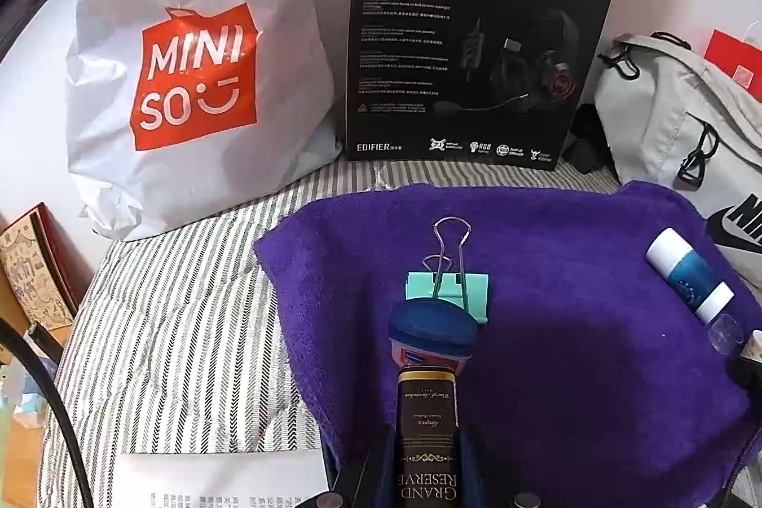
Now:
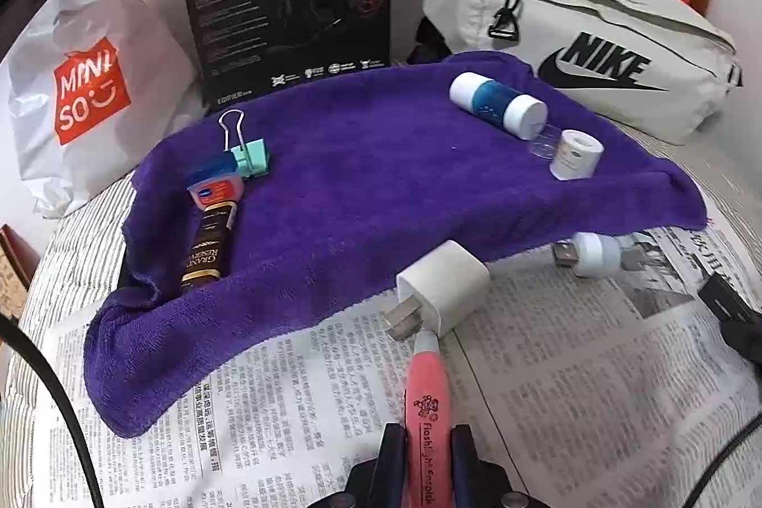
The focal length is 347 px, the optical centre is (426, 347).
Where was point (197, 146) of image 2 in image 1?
[361, 234]
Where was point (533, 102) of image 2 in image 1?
[729, 295]
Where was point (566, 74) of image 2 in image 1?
[726, 232]
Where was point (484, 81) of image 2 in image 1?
[687, 250]
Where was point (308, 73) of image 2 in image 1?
[473, 146]
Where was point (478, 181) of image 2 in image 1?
[687, 391]
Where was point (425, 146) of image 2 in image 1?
[640, 327]
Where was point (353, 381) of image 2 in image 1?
out of view
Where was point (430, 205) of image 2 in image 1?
[660, 425]
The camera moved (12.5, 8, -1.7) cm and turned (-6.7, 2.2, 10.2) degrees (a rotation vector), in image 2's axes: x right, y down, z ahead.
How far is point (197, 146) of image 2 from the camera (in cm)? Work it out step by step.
Same point in image 1: (361, 234)
Lens distortion: too large to triangulate
Depth by eye ≈ 19.3 cm
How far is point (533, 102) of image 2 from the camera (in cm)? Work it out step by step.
Same point in image 1: (729, 295)
Lens distortion: too large to triangulate
Depth by eye ≈ 19.6 cm
